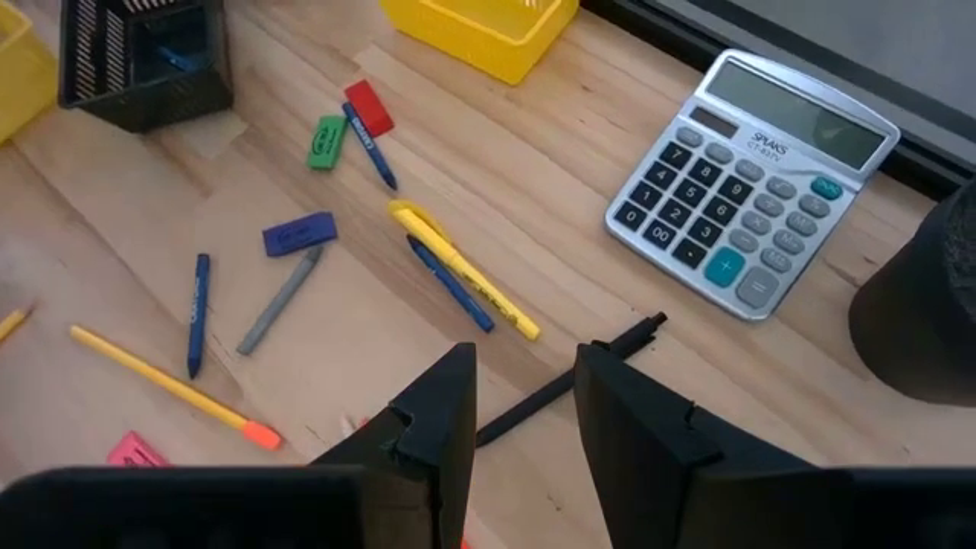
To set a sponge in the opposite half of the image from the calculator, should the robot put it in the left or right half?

Left.

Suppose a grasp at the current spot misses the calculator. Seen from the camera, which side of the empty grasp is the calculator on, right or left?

Right.

